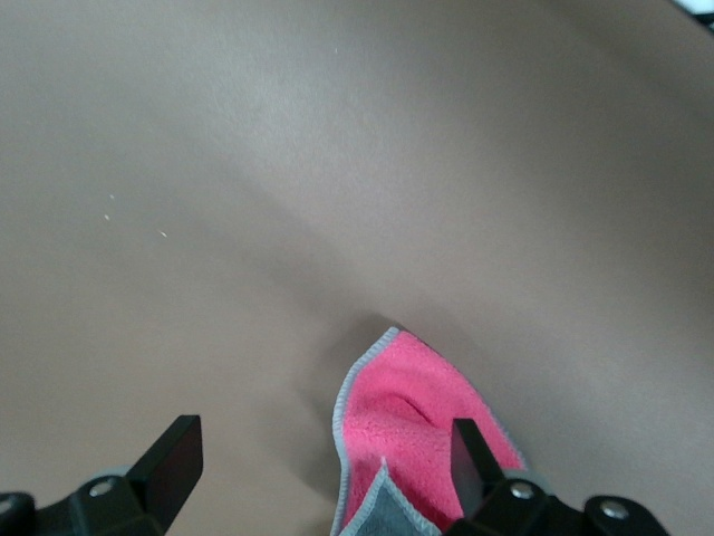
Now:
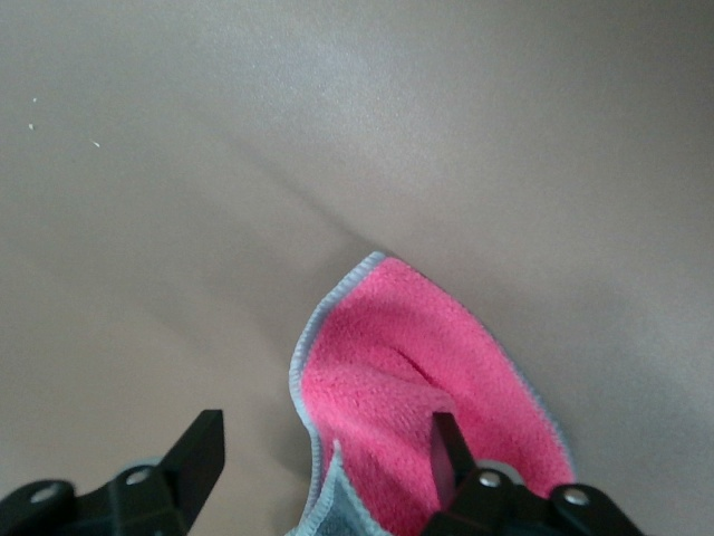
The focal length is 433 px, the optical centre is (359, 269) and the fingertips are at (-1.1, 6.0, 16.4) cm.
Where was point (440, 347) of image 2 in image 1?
[437, 397]
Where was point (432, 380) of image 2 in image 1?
[430, 421]
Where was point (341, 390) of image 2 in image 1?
[374, 431]
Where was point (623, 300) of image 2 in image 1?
[565, 362]
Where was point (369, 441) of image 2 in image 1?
[391, 469]
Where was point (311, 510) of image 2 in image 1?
[350, 517]
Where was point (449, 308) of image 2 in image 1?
[445, 369]
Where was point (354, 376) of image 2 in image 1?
[381, 421]
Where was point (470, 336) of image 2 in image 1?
[459, 389]
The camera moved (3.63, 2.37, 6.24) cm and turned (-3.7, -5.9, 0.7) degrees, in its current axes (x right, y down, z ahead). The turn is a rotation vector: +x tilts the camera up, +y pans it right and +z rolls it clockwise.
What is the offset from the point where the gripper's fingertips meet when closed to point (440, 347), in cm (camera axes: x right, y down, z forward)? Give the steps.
Same point in image 1: (437, 397)
Lens distortion: small
Corrected for the turn = (437, 397) rotated by (3.7, 5.9, -0.7) degrees = (484, 369)
Shift in x = 484 - 440 = 44 px
Pixels from centre = 484 - 359 = 125 px
Depth = (focal length * move right - pixels from centre * move ahead) / shift = (433 * 3.63 - 125 * 6.24) / 44 = (1571.79 - 780) / 44 = 791.79 / 44 = 18.0 cm
Right of the camera = (x - centre x) * depth / focal length = (440 - 359) * 18.0 / 433 = 3.4 cm
Down from the camera = (y - centre y) * depth / focal length = (347 - 269) * 18.0 / 433 = 3.2 cm
Offset = (right, down, depth) - fingertips = (3.4, 3.2, 18.0) - (-1.1, 6.0, 16.4) = (4.5, -2.8, 1.6) cm
Would the fingertips close on that exact spot? no
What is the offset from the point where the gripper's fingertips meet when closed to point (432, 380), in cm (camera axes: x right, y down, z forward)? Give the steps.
Same point in image 1: (430, 421)
Lens distortion: small
Corrected for the turn = (430, 421) rotated by (3.7, 5.9, -0.7) degrees = (477, 392)
Shift in x = 477 - 432 = 45 px
Pixels from centre = 477 - 359 = 118 px
Depth = (focal length * move right - pixels from centre * move ahead) / shift = (433 * 3.63 - 118 * 6.24) / 45 = (1571.79 - 736.32) / 45 = 835.47 / 45 = 18.6 cm
Right of the camera = (x - centre x) * depth / focal length = (432 - 359) * 18.6 / 433 = 3.1 cm
Down from the camera = (y - centre y) * depth / focal length = (380 - 269) * 18.6 / 433 = 4.8 cm
Offset = (right, down, depth) - fingertips = (3.1, 4.8, 18.6) - (-1.1, 6.0, 16.4) = (4.2, -1.2, 2.2) cm
Would the fingertips close on that exact spot? no
